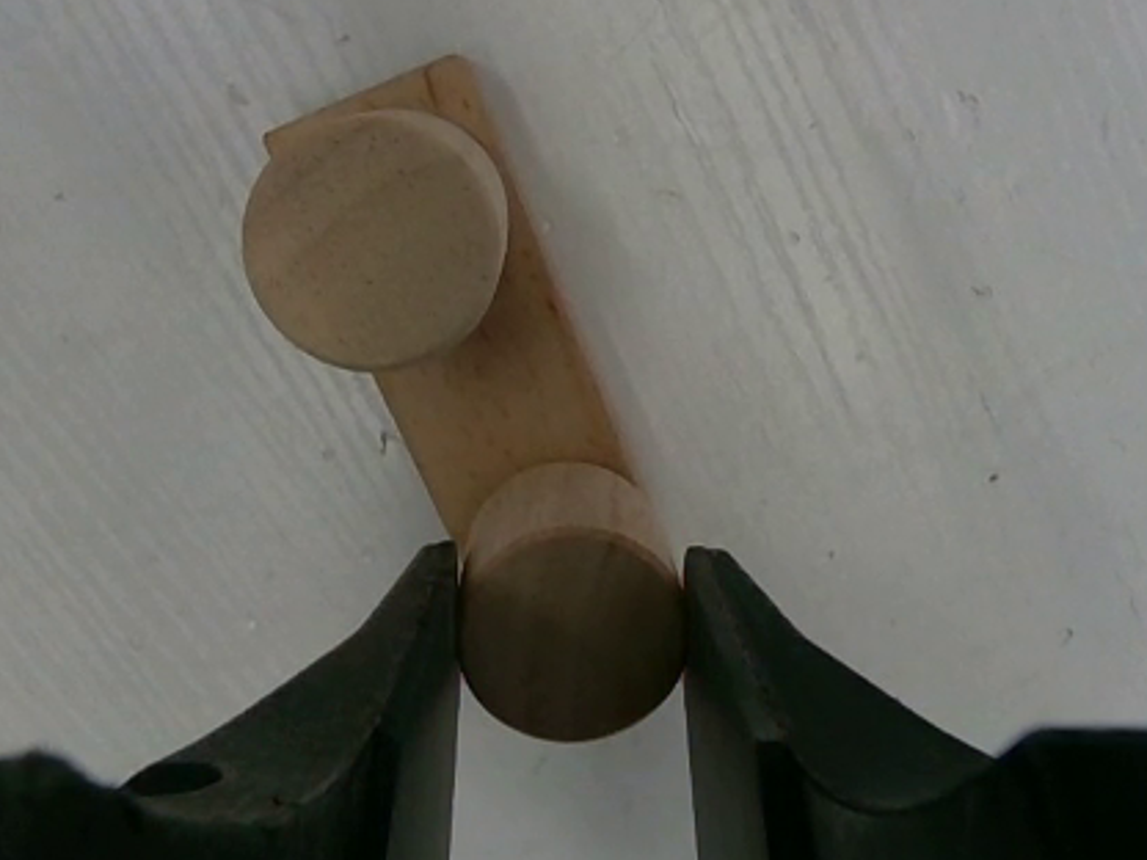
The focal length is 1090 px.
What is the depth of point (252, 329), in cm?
16.7
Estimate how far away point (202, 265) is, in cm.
16.4
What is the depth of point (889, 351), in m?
0.17
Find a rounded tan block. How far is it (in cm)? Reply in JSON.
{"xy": [574, 643], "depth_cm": 13.2}
